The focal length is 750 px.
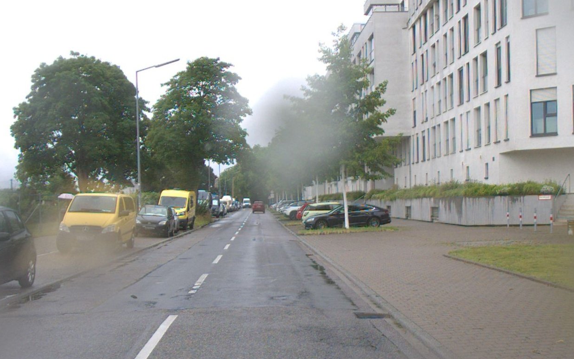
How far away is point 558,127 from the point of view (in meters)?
37.8

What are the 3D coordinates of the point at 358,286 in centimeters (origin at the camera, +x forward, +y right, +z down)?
(1332, 128, 181)

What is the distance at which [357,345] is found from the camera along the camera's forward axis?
7.92 metres

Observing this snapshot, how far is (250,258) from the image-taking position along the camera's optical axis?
19.2 metres

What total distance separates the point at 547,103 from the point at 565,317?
3083cm

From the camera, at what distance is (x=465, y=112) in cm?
4834

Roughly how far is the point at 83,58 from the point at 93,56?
1.44 metres

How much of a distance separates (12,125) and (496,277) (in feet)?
231

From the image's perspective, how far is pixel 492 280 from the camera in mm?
12969

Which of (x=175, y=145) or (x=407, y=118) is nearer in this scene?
(x=175, y=145)

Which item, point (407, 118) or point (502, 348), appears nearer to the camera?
point (502, 348)

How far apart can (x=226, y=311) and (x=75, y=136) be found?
6435 cm

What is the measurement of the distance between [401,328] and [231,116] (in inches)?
2233

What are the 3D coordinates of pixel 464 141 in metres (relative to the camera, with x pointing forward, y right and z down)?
(48.46, 11.39, -2.32)

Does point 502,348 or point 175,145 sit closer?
point 502,348

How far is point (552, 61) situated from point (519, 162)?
563 cm

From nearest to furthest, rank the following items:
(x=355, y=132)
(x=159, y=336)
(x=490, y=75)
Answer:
(x=159, y=336) → (x=355, y=132) → (x=490, y=75)

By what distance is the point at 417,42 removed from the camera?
61754 mm

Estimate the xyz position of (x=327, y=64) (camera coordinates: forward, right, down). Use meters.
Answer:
(37.98, 2.02, -5.49)

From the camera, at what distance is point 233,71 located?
215ft

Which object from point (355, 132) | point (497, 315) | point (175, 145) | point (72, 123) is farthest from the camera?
point (72, 123)

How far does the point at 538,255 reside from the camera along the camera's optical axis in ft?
55.2

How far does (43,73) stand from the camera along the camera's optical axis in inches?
2893
